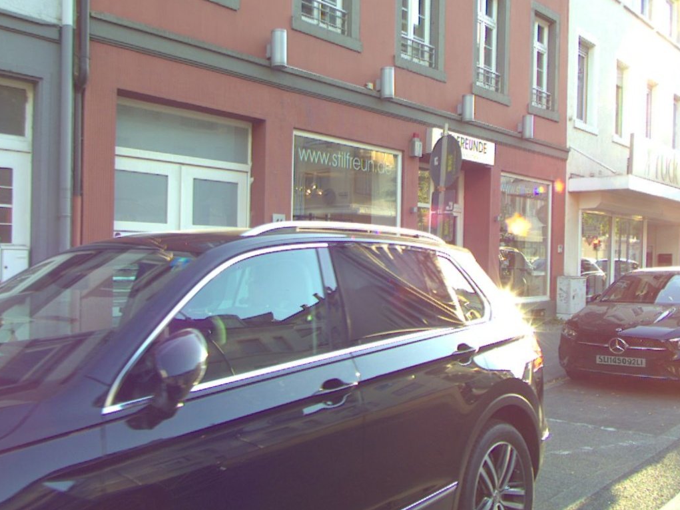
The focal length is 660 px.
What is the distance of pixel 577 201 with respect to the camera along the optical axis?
15849 mm

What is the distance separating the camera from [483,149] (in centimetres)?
1219

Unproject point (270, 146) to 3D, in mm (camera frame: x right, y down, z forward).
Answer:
(-916, -1333, 8415)

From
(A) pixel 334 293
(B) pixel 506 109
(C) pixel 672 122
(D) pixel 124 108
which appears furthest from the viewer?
(C) pixel 672 122

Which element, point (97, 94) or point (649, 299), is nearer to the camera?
point (97, 94)

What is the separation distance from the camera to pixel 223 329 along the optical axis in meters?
3.86

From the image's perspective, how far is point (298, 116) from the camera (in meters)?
8.81

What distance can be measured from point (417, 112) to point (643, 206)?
9.51 m

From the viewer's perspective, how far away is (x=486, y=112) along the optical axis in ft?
41.3

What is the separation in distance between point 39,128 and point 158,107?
66.5 inches

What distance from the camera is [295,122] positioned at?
875 centimetres

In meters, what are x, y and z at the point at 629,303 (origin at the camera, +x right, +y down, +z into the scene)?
(3.60, 0.59, 8.84)

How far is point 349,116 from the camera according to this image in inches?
377

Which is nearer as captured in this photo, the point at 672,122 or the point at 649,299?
the point at 649,299

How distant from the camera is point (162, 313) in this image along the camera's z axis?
3.57 metres

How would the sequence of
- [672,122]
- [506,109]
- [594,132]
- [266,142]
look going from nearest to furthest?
[266,142] < [506,109] < [594,132] < [672,122]

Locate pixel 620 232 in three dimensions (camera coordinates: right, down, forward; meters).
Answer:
(6.98, -0.56, 17.68)

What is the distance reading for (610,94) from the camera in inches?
679

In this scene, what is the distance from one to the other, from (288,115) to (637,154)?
9.57 meters

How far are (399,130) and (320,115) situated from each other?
1.85 metres

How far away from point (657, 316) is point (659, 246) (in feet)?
52.6

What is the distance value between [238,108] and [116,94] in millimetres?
1683
